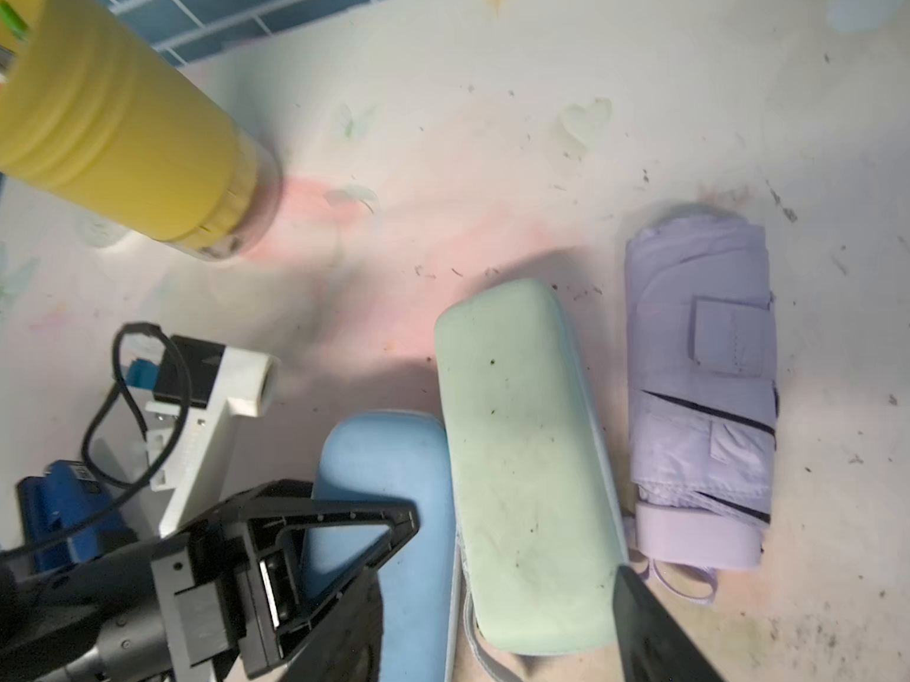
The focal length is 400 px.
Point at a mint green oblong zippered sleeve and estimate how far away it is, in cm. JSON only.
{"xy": [521, 469], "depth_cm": 19.7}
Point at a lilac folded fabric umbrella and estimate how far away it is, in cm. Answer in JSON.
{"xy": [704, 395], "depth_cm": 18.7}
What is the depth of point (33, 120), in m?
0.21
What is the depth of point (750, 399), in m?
0.18
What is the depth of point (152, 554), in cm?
17.5
